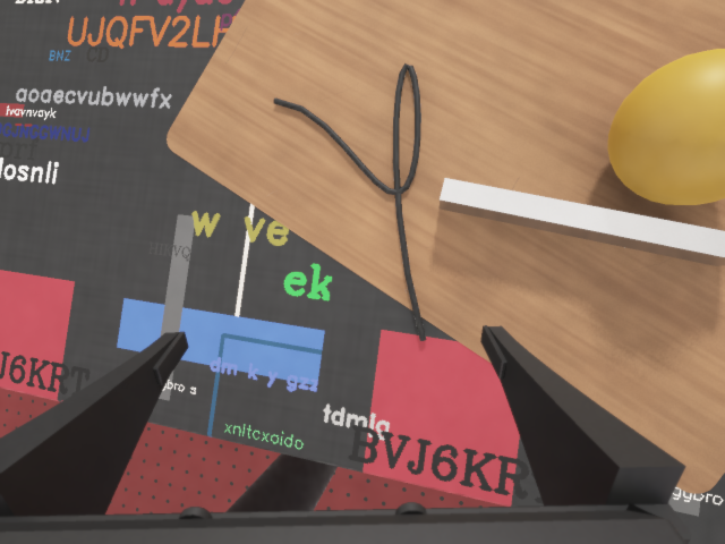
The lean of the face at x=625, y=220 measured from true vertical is 90 deg.
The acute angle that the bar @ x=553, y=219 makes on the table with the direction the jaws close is 15 deg.
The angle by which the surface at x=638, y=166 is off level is 77 deg.
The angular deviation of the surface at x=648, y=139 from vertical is 28 deg.
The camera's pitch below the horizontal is 79 deg.
